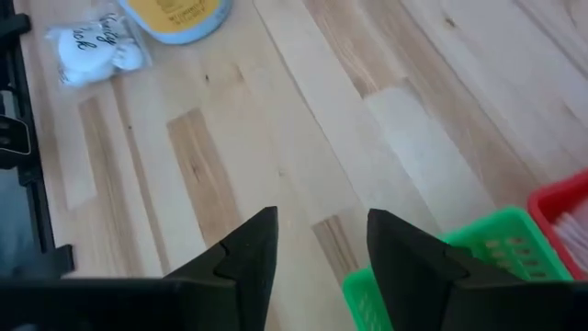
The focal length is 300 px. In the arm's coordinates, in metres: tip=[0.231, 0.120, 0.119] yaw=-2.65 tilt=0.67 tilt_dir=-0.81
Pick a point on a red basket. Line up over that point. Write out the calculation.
Red basket: pixel (554, 199)
Spot straight below the gripper: (342, 237)
Offset right in the picture ~ 0.123 m
Offset up in the picture ~ 0.017 m
Picture right, in the arm's axes = (cos(yaw), sin(yaw)) = (cos(-2.65), sin(-2.65)) = (-0.882, -0.472)
Picture up, in the arm's axes = (-sin(yaw), cos(yaw)) = (0.472, -0.882)
Move = offset right * picture right + offset up * picture up = 0.123 * (-0.882, -0.472) + 0.017 * (0.472, -0.882) = (-0.100, -0.073) m
Goal = tip + move = (0.231, 0.120) + (-0.100, -0.073) = (0.131, 0.047) m
Length of the move = sqrt((-0.100)**2 + (-0.073)**2) = 0.124 m
Already lined up (within 0.02 m)? 0.124 >= 0.02, so no
